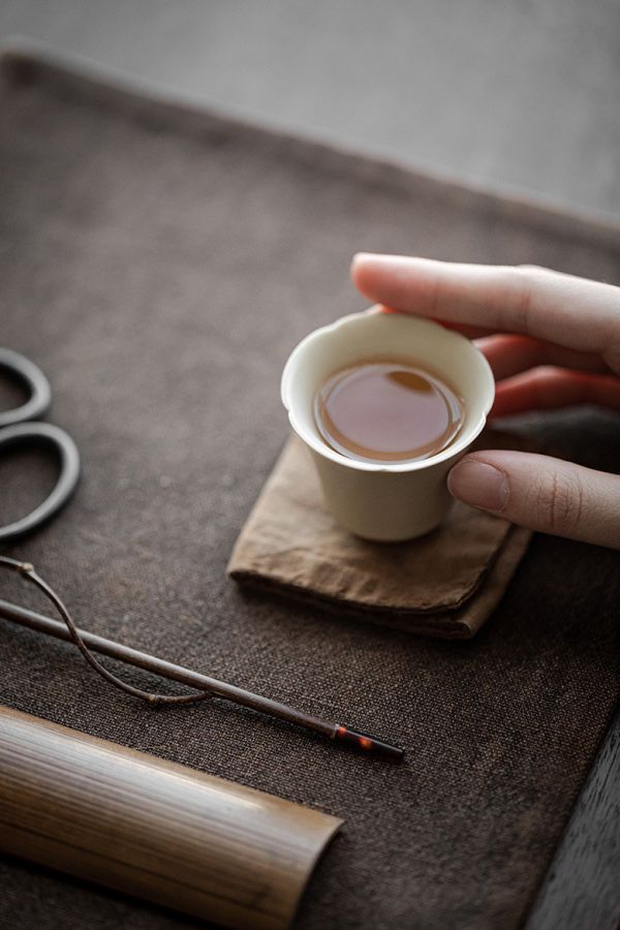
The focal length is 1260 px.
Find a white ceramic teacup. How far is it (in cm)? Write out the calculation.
Location: (386, 483)
Edges: (384, 313), (389, 540)
Apparent size = √((389 − 384)² + (540 − 313)²) = 227 px
Actual size ≈ 7.1 cm
Depth = focal length × actual size ÷ apparent size = 1260 × 7.1 ÷ 227 = 39.4 cm
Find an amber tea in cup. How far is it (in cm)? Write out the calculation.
Location: (388, 411)
Edges: (314, 408), (463, 415)
Apparent size = √((463 − 314)² + (415 − 408)²) = 149 px
Actual size ≈ 4.7 cm
Depth = focal length × actual size ÷ apparent size = 1260 × 4.7 ÷ 149 = 39.7 cm
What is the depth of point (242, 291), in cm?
49.9
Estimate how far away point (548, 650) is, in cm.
39.7
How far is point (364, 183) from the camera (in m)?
0.528
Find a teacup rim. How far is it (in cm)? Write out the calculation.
Location: (383, 466)
Edges: (282, 381), (489, 410)
Apparent size = √((489 − 282)² + (410 − 381)²) = 209 px
Actual size ≈ 6.2 cm
Depth = focal length × actual size ÷ apparent size = 1260 × 6.2 ÷ 209 = 37.4 cm
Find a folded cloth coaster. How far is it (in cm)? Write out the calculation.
Location: (376, 569)
Edges: (242, 532), (508, 582)
Apparent size = √((508 − 242)² + (582 − 532)²) = 271 px
Actual size ≈ 8.8 cm
Depth = focal length × actual size ÷ apparent size = 1260 × 8.8 ÷ 271 = 40.9 cm
